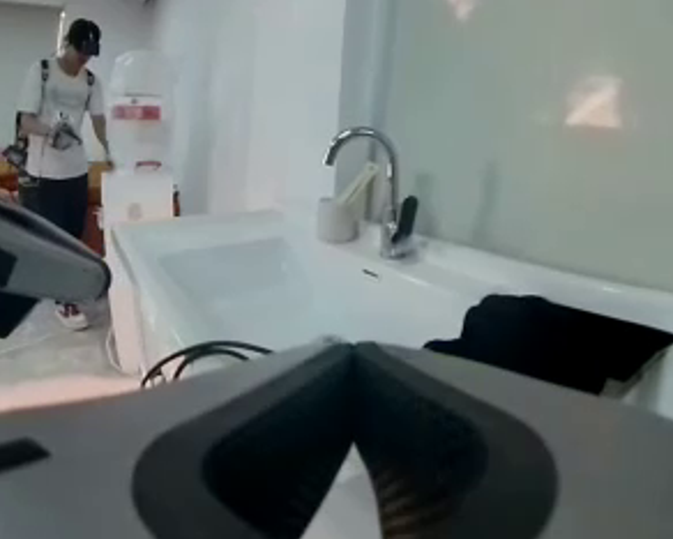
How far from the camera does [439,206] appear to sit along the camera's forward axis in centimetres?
79.3

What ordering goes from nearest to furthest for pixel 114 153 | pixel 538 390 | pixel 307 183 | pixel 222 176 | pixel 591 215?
pixel 538 390, pixel 591 215, pixel 307 183, pixel 114 153, pixel 222 176

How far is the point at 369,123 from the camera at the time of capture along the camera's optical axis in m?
0.867

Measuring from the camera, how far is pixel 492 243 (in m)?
0.712

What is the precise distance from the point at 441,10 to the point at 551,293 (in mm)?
683

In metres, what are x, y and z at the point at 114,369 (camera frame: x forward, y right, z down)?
(1.399, -0.937, 0.469)

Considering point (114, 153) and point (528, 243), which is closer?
point (528, 243)

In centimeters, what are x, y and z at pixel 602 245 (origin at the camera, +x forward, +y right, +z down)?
(54.0, 47.8, -1.8)

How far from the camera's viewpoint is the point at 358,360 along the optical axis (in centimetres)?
11.0

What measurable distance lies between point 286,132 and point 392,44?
1.403ft

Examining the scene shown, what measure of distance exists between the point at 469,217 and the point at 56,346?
180.7cm

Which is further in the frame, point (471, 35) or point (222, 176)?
point (222, 176)

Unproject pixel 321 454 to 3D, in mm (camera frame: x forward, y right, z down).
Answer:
(108, -5, 58)

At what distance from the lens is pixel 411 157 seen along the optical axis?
0.825m

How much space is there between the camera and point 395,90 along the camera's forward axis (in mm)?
817

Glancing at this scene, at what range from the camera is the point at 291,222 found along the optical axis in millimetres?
935

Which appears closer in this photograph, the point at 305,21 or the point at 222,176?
the point at 305,21

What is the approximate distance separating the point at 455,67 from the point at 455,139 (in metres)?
0.170

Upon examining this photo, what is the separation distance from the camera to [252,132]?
1216 millimetres

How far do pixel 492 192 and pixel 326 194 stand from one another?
0.430m

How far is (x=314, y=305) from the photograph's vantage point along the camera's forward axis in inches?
30.99

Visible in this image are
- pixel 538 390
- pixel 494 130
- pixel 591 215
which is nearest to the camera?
pixel 538 390

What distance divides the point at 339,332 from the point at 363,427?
0.594 metres
